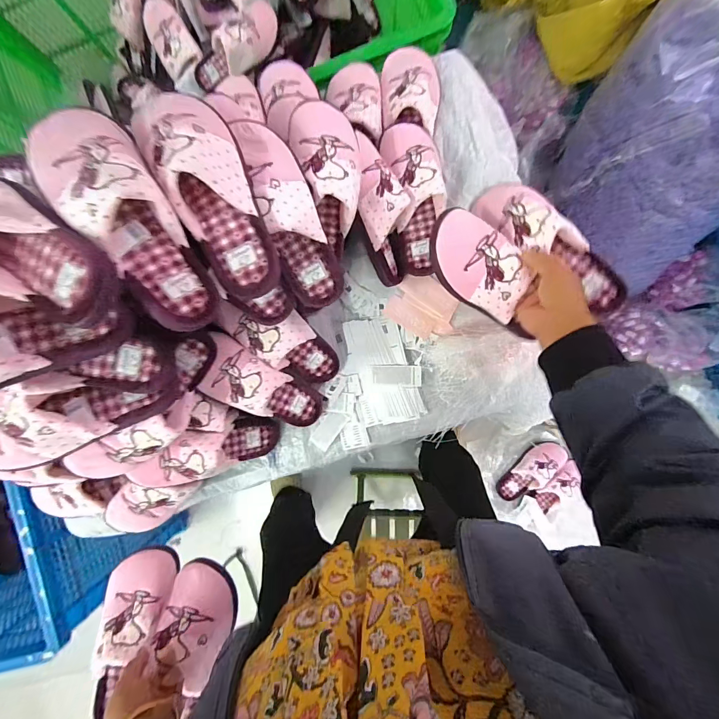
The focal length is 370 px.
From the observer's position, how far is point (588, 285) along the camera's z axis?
1.684 ft

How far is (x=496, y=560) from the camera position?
24.5cm

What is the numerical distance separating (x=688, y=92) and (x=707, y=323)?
1.899 ft

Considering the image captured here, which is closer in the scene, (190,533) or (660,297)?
(660,297)

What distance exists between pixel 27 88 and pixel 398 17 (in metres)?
1.01

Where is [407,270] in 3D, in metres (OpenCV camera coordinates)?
(0.087, -0.160, 0.664)

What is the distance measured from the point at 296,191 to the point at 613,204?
0.82 metres

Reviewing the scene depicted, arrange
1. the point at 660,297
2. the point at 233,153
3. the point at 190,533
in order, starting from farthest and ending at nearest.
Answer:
the point at 190,533, the point at 660,297, the point at 233,153

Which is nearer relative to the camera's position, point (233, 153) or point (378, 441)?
point (233, 153)

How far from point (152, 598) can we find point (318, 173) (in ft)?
2.09

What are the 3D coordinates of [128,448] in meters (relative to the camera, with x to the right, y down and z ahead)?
(-0.302, 0.117, 0.483)

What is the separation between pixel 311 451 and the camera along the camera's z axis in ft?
2.27

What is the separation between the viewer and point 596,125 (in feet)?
2.74

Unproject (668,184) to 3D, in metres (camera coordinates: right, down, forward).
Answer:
(0.648, -0.368, 0.774)

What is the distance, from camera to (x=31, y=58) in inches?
40.94

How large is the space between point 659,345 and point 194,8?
4.917 feet

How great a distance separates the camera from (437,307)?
68.6 centimetres

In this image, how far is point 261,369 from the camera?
0.57m

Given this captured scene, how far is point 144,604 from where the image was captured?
0.53 metres

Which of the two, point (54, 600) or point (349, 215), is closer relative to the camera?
point (349, 215)

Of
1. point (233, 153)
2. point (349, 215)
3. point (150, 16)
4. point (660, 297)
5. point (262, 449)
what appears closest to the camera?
point (233, 153)

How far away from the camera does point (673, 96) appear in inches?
27.42

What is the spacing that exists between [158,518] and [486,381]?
623mm
